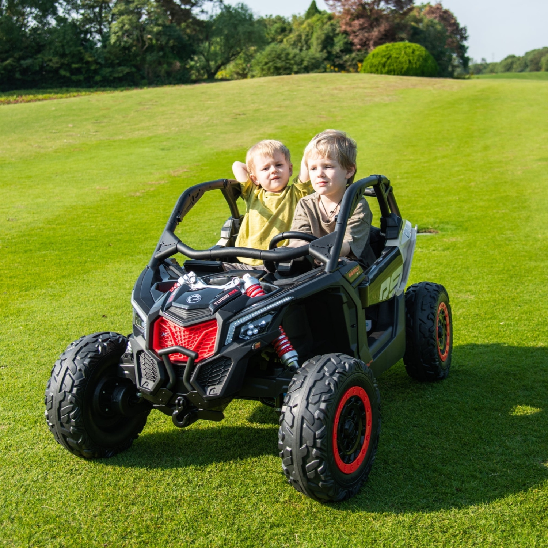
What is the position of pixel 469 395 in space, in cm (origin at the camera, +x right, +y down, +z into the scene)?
(123, 77, 383)

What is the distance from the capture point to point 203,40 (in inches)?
1539

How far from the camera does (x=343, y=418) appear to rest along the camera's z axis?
2.71 meters

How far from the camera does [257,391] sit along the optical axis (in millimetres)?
2787

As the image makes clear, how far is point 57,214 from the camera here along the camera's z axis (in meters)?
9.77

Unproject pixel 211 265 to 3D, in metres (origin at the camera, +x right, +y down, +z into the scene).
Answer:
(-0.35, -0.05, 3.40)

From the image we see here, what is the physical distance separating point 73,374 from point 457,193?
990 centimetres

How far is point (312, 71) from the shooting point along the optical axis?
113 feet

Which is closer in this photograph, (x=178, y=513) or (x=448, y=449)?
(x=178, y=513)

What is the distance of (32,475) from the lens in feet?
9.75

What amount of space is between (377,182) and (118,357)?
1.79 m

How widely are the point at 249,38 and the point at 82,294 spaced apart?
3683cm

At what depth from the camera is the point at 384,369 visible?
3502 millimetres

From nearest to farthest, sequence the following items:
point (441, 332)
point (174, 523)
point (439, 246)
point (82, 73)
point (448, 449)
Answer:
1. point (174, 523)
2. point (448, 449)
3. point (441, 332)
4. point (439, 246)
5. point (82, 73)

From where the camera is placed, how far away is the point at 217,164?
1453 centimetres

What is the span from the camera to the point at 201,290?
283cm

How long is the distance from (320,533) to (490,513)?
750 mm

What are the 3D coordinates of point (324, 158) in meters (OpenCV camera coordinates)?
(0.29, -0.66, 3.45)

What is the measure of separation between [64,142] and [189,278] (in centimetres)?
1559

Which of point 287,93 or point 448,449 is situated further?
point 287,93

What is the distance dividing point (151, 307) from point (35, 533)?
3.53ft

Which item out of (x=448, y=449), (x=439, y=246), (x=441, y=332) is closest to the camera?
(x=448, y=449)

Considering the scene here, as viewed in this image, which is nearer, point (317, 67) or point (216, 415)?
point (216, 415)
